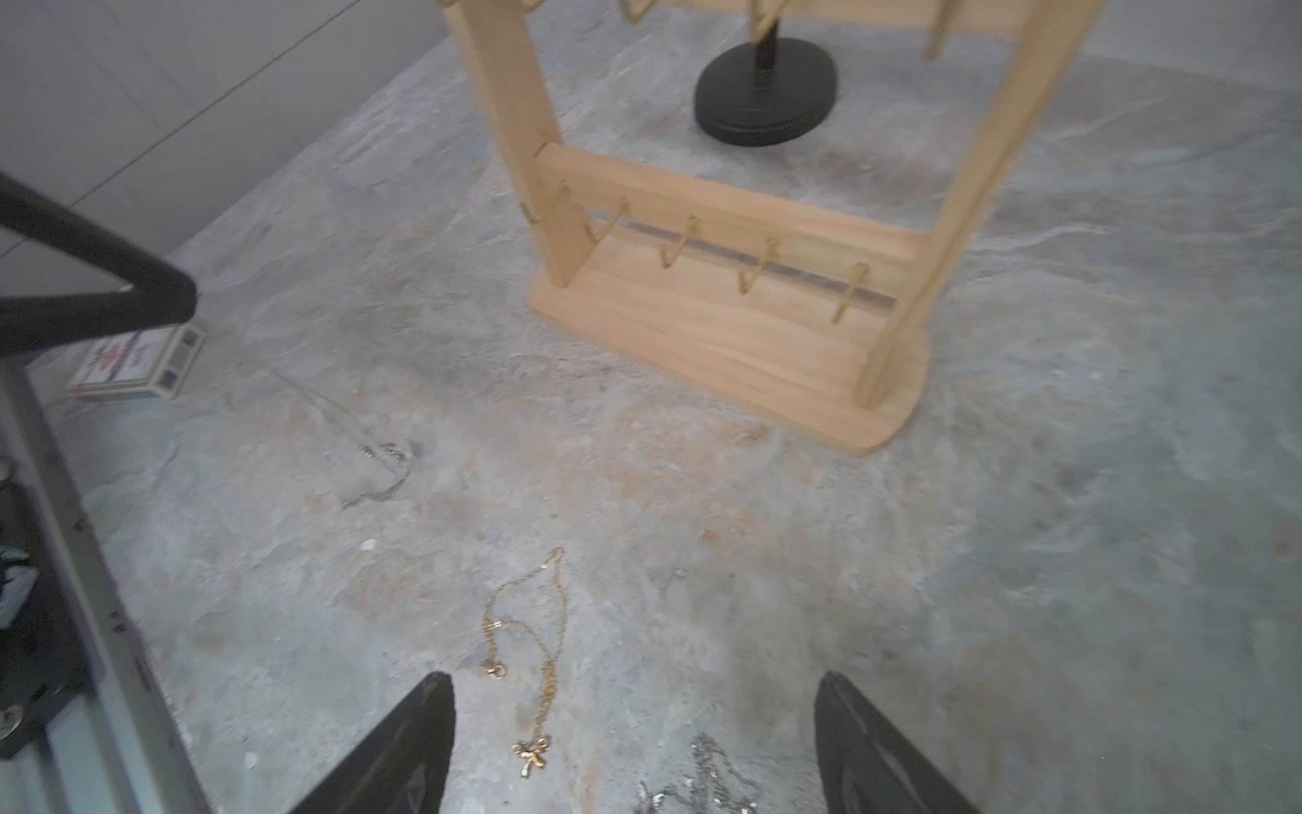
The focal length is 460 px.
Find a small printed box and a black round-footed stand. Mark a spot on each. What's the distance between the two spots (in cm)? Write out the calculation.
Small printed box: pixel (134, 357), depth ≈ 37.5 cm
Black round-footed stand: pixel (766, 96), depth ≈ 37.4 cm
Offset across the image ≈ 55.7 cm
Depth offset = 37.5 - 37.4 = 0.1 cm
Distance = sqrt(offset across the image^2 + depth offset^2) = sqrt(55.7^2 + 0.1^2) = 55.7 cm
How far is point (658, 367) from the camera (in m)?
0.289
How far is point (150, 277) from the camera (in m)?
0.164
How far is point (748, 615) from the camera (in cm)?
22.5
